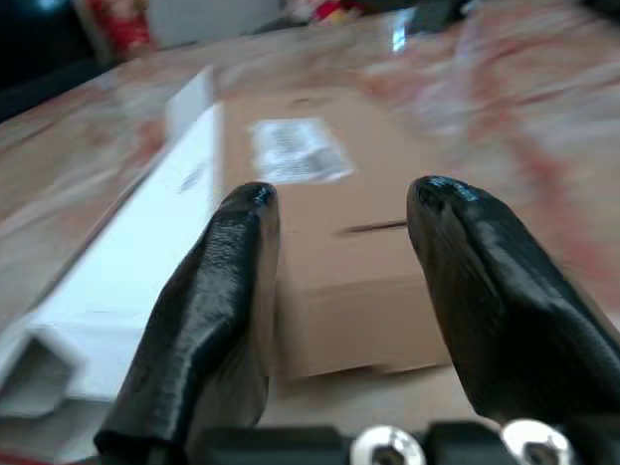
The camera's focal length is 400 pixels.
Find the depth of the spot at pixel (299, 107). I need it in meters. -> around 0.33 meters
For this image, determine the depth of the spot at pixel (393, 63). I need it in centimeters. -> around 54 centimeters
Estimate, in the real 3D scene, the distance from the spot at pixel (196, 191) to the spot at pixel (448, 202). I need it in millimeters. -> around 181 millimeters
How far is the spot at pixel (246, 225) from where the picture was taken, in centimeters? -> around 7 centimeters
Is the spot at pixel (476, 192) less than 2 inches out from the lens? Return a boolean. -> false
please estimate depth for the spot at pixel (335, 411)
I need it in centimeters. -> around 15 centimeters
